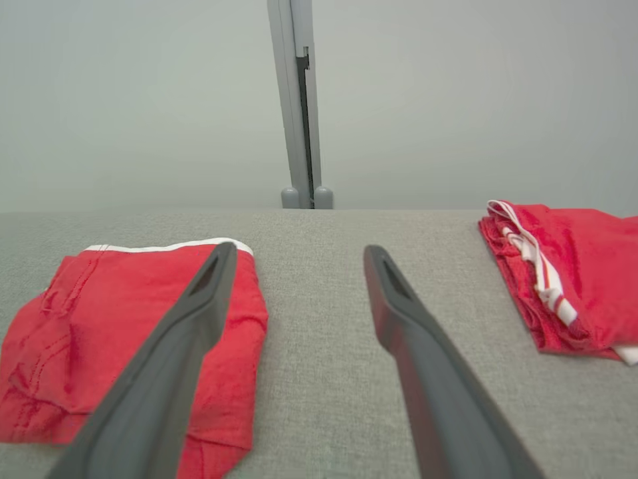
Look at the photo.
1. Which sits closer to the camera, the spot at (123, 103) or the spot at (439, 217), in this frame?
the spot at (439, 217)
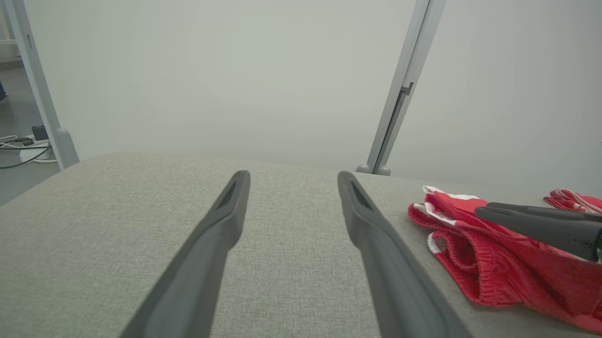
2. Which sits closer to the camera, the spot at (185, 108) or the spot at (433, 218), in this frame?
the spot at (433, 218)
